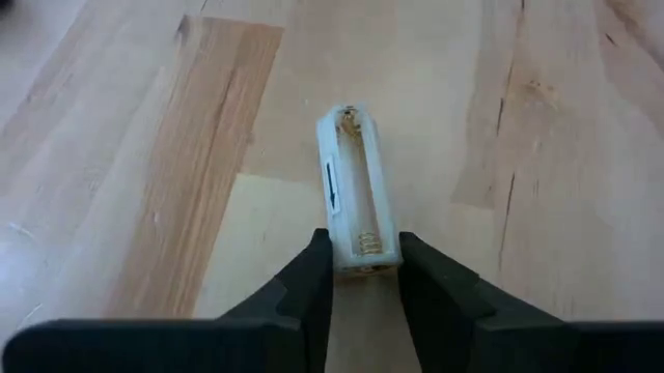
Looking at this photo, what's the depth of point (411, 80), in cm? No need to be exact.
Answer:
14 centimeters
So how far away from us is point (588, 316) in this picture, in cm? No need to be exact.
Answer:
11 centimeters
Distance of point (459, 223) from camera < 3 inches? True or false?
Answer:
false
